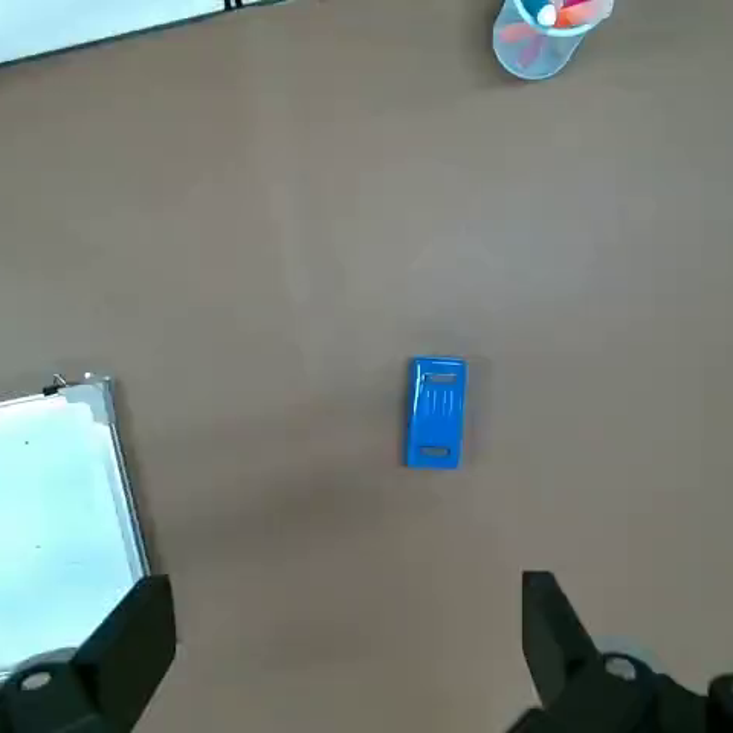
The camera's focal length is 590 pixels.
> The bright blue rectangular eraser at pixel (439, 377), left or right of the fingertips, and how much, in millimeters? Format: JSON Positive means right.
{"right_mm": 58}
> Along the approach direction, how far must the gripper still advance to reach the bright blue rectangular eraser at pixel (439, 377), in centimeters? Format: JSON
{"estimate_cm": 41.4}
